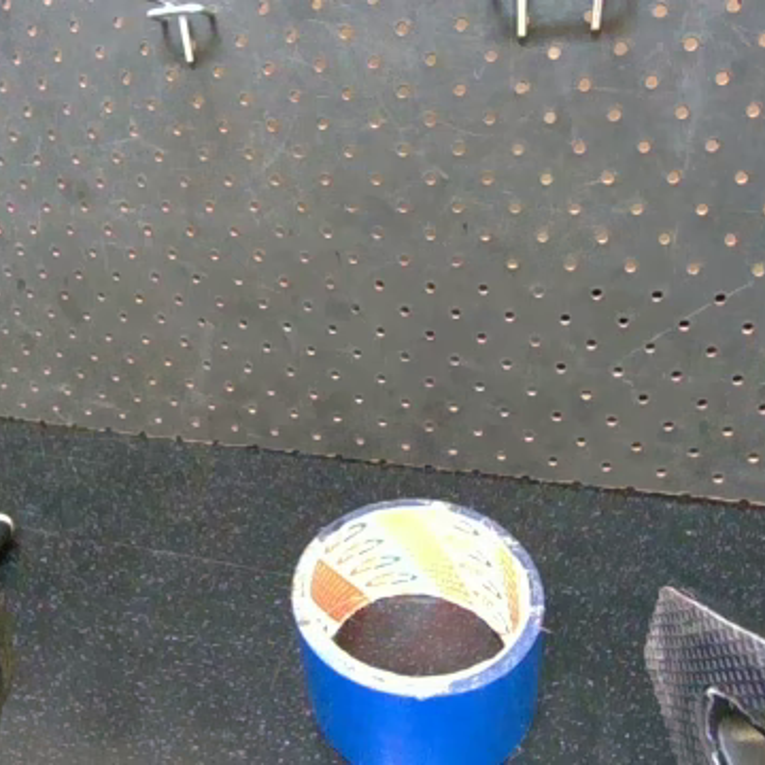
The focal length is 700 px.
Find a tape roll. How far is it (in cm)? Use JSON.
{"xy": [411, 545], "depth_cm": 29.0}
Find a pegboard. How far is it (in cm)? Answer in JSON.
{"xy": [604, 258], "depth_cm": 31.5}
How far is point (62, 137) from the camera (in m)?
0.376
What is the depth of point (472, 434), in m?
0.373
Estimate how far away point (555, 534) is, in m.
0.335
